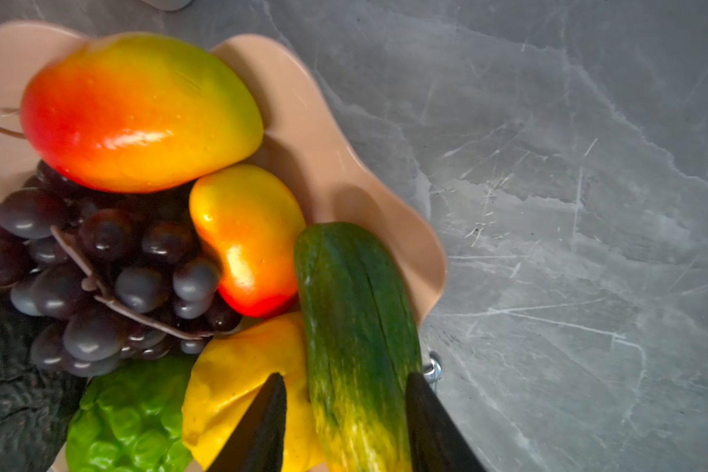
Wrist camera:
- the lime-green fruit located at x=126, y=450 camera depth: 0.130 meters.
- side shift to align with the lime-green fruit located at x=126, y=450: 0.102 meters to the left.
- the lime-green fruit located at x=126, y=450 height off gripper centerline, wrist view: 0.055 meters down.
